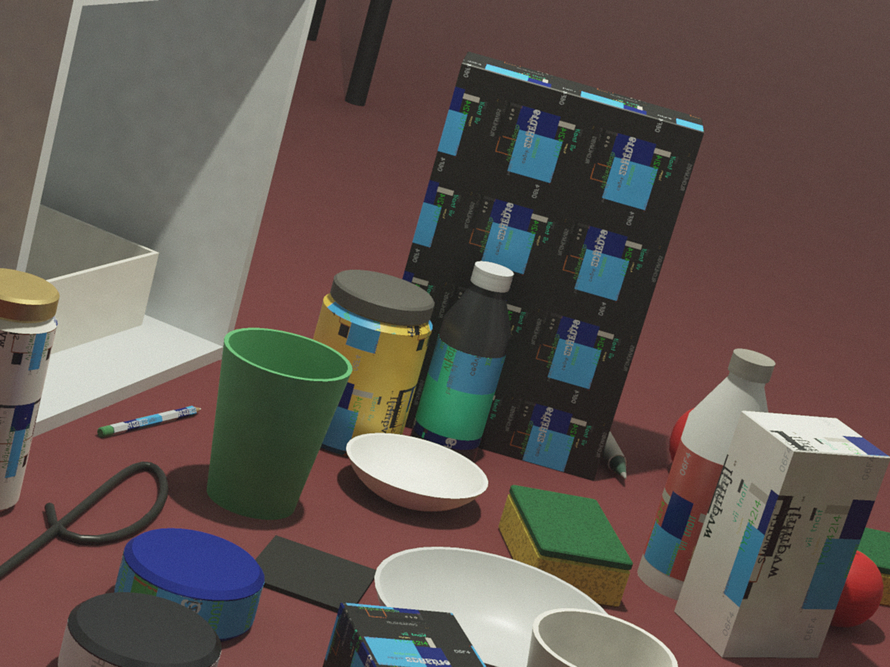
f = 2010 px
[INFO] est. distance the box at (780,536) to the tile at (313,574) (m): 0.31
[INFO] the pencil at (147,422) camera distance (m): 1.44
[INFO] depth to the box at (780,536) (m): 1.32
[INFO] the jar at (375,350) z-depth (m): 1.46
[INFO] the tile at (313,574) distance from viewpoint (m): 1.28
[INFO] the point at (858,450) distance from lens (m): 1.33
